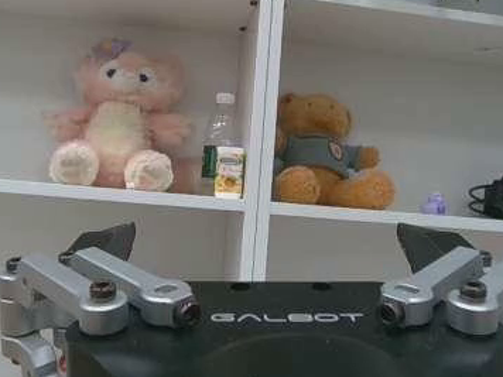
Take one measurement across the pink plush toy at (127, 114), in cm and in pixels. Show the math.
Actual size ≈ 19.5 cm
Endpoints: (71, 110), (187, 119)
Size in the image = √((187 - 71)² + (119 - 110)²) = 116 px
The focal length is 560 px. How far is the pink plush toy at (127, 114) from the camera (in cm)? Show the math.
Distance from the camera = focal length · actual size / size in the image = 560 · 19.5 / 116 = 94.1 cm
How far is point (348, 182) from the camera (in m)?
0.93
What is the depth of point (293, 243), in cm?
106.3
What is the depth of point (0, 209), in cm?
99.8
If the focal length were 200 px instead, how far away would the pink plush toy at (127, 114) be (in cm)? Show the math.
Distance from the camera = focal length · actual size / size in the image = 200 · 19.5 / 116 = 33.6 cm
